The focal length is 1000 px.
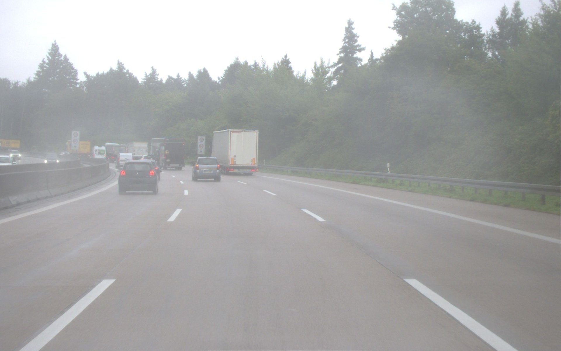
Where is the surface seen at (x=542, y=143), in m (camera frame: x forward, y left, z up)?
(44.95, -11.84, 1.27)

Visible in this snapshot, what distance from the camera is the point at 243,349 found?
8169 mm

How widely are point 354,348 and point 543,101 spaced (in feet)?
156

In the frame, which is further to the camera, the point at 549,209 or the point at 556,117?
the point at 556,117

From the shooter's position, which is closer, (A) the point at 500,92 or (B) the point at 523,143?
(B) the point at 523,143

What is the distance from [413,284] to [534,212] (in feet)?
58.0

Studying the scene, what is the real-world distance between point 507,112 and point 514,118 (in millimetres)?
2263

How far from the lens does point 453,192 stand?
43.5 m

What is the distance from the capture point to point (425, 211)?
2930 cm

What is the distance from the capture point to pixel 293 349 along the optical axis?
8132 mm

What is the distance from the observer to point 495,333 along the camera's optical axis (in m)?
8.84

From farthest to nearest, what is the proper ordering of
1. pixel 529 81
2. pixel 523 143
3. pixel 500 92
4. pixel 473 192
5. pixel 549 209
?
pixel 500 92
pixel 529 81
pixel 523 143
pixel 473 192
pixel 549 209

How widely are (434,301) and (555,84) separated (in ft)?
140

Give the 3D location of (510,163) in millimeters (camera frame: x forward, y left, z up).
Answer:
(50285, -11635, 408)

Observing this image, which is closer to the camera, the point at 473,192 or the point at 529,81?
the point at 473,192

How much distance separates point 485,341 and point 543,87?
48067mm

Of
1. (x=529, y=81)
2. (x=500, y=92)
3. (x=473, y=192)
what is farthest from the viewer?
(x=500, y=92)

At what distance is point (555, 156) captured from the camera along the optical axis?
1712 inches

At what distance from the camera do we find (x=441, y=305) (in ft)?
34.8

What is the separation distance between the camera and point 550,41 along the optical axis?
5139cm

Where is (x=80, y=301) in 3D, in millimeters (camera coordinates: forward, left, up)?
(10649, 2112, -1365)

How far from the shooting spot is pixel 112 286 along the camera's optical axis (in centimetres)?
1204

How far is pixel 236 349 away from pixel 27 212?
66.0 ft
